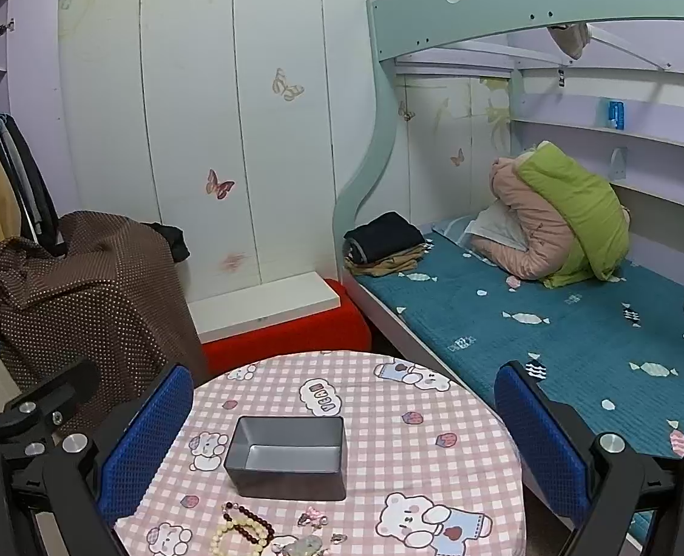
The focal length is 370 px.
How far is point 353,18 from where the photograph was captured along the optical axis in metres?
1.409

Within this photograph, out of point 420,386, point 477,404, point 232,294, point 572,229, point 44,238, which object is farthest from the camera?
point 232,294

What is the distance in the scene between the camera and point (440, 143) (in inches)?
70.97

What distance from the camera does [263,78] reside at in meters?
1.389

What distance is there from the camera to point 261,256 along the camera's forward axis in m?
1.684

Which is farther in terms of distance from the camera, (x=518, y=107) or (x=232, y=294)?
(x=518, y=107)

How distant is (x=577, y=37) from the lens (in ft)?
2.306

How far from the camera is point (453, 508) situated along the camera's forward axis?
0.379 metres

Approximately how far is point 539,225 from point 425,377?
3.379ft

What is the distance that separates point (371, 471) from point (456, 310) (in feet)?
3.067

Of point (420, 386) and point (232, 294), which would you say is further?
point (232, 294)

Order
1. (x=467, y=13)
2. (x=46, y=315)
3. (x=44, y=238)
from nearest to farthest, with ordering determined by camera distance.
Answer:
(x=46, y=315)
(x=467, y=13)
(x=44, y=238)

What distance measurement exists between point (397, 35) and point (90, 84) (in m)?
1.279

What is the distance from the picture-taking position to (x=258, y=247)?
1660 millimetres

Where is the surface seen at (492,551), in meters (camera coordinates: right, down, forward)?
(0.167, 0.309, 0.313)

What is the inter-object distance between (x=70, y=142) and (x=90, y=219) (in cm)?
38.9

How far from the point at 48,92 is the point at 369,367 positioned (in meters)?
1.528

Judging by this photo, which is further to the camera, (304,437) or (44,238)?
(44,238)

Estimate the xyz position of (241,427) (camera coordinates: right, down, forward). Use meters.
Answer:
(-0.136, 0.205, 0.473)

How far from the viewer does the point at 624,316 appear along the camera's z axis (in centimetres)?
107.9

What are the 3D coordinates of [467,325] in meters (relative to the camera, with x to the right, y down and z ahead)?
(0.417, 0.161, 1.202)

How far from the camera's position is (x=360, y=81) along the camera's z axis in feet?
5.048

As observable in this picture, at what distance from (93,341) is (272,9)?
56.24 inches
